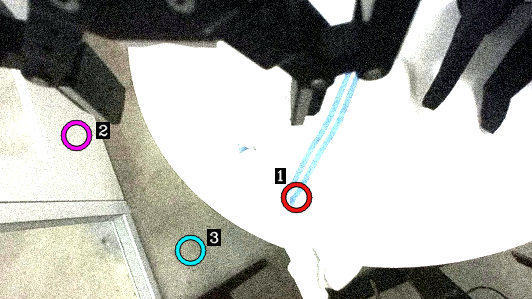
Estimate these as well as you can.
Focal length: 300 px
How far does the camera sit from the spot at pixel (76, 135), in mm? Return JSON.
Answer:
{"value_mm": 1322}
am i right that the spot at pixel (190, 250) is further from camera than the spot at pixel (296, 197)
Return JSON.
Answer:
{"value": true}
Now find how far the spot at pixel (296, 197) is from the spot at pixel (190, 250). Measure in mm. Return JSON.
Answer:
{"value_mm": 937}
